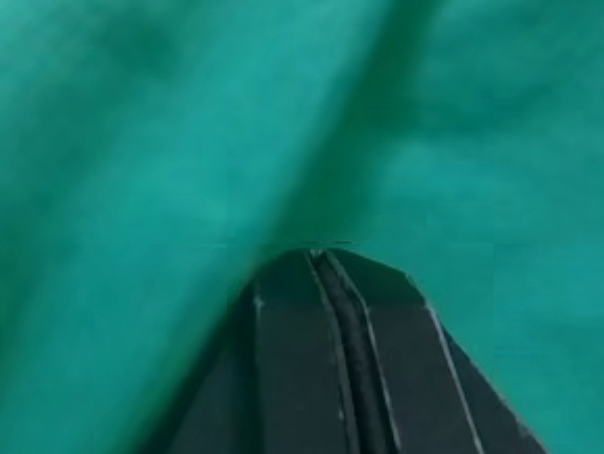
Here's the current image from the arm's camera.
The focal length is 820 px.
Q1. Compute the depth of the spot at pixel column 261, row 344 in camera coordinates.
A1. 6.8 centimeters

Q2. Estimate the true distance between the spot at pixel column 307, row 65 and the spot at pixel column 42, row 105.
A2. 3.2 centimeters

Q3. What is the depth value of the spot at pixel column 111, row 255?
A3. 7.7 centimeters

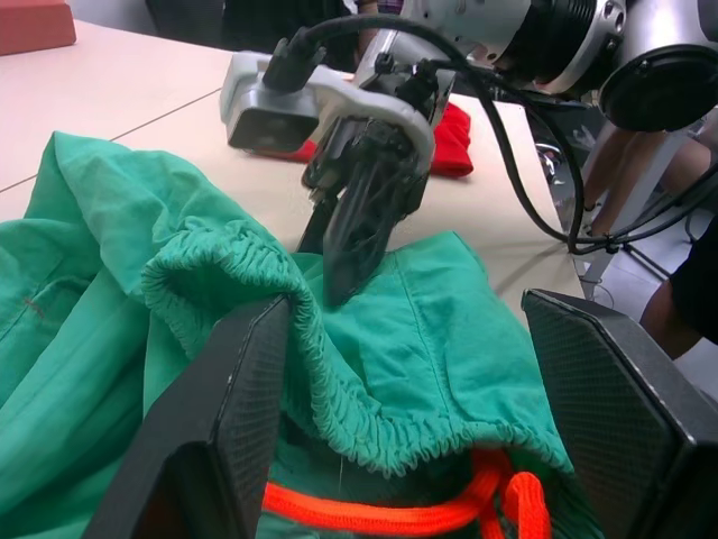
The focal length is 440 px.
Q4. Compute the depth of the spot at pixel column 314, row 502 in camera coordinates.
A4. 11.9 centimeters

Q5. Estimate the true distance between the spot at pixel column 414, row 383 and the spot at pixel column 314, row 502.
A5. 4.6 centimeters

Q6. What is the depth value of the spot at pixel column 599, row 33?
A6. 24.2 centimeters

